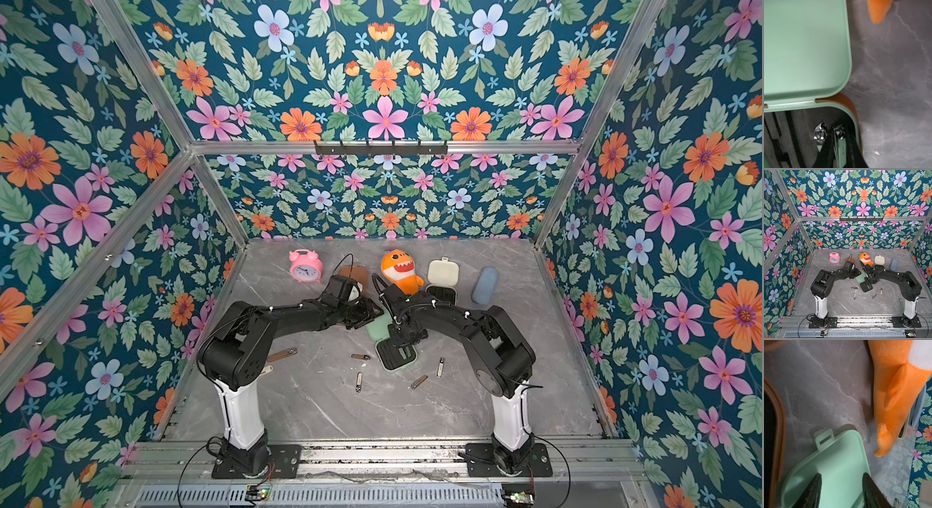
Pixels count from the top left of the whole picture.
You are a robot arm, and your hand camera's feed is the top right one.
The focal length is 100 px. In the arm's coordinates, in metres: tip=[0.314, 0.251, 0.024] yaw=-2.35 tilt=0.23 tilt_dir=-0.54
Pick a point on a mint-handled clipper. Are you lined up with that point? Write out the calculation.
Mint-handled clipper: at (842, 149)
Where the gripper would land: (835, 135)
Error right in the picture ≈ 0.007 m
Error up in the picture ≈ -0.004 m
Picture right, in the arm's axes = (cos(yaw), sin(yaw)) = (cos(-2.35), sin(-2.35)) = (-0.703, -0.711)
Picture up, in the arm's axes = (-sin(yaw), cos(yaw)) = (0.711, -0.703)
Move = error right × picture right + error up × picture up = 0.007 × (-0.703, -0.711) + (-0.004) × (0.711, -0.703) = (-0.008, -0.002) m
Goal = tip + move = (0.314, 0.251) + (-0.008, -0.002) = (0.306, 0.249) m
Distance to move = √((-0.008)² + (-0.002)²) = 0.008 m
Lined up (within 0.02 m)? 0.008 < 0.02, so yes
